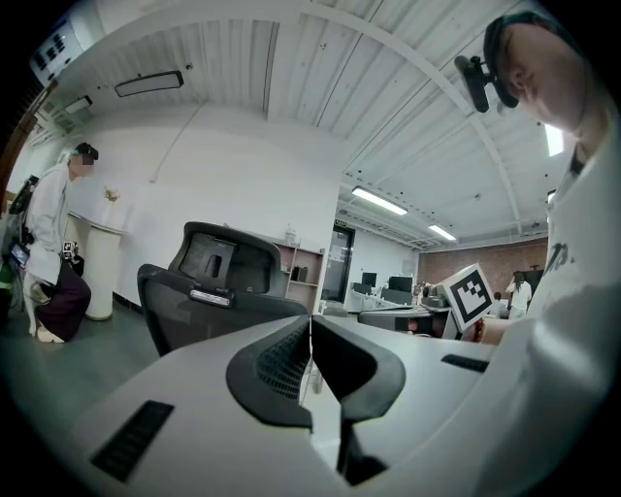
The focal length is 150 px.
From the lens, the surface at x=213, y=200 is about 116 cm away.
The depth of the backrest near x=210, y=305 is 27 cm.
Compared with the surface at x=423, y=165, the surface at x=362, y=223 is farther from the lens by 224 cm.
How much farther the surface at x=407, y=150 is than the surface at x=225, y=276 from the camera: 132 cm.
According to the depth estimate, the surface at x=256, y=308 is 31 cm from the camera.
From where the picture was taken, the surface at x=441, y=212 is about 269 cm away.
